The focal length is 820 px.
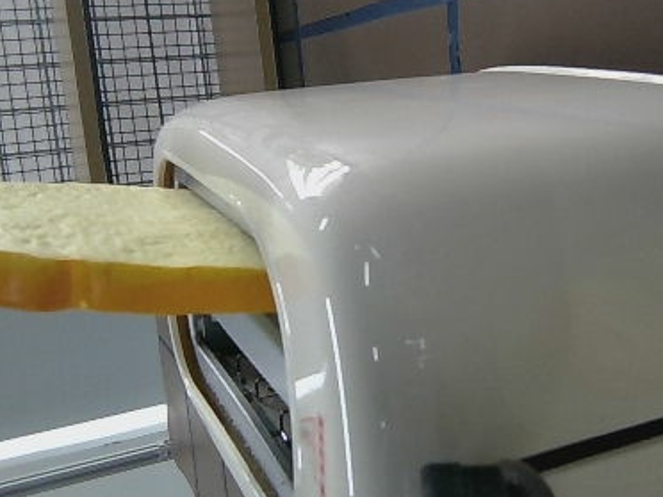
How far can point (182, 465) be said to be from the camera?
160.4 centimetres

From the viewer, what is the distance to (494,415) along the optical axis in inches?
6.70

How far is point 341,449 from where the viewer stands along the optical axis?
0.561 feet

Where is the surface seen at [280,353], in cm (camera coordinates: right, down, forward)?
(-1.3, 2.8, 22.2)

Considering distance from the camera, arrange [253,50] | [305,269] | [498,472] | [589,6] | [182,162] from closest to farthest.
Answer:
[498,472], [305,269], [182,162], [589,6], [253,50]

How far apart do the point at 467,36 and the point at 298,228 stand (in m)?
0.259

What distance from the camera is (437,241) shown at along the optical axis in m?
0.171

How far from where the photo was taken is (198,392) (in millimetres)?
325

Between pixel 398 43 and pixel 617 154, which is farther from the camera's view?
pixel 398 43

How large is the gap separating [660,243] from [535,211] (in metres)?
0.032

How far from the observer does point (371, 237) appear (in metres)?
0.171

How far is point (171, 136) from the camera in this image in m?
0.297

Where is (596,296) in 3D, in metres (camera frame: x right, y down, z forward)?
(0.058, 0.011, 0.177)

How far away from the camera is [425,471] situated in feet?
0.510

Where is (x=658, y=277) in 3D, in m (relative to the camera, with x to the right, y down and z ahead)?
(0.074, 0.007, 0.182)

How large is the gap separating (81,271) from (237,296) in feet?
0.125

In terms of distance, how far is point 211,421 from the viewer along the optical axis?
30.6 centimetres

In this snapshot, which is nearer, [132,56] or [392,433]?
[392,433]

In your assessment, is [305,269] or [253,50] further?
[253,50]

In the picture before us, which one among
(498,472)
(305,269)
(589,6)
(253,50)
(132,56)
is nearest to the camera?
(498,472)

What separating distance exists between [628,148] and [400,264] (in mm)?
68

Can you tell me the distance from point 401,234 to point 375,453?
45 mm

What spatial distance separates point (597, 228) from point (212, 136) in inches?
4.73
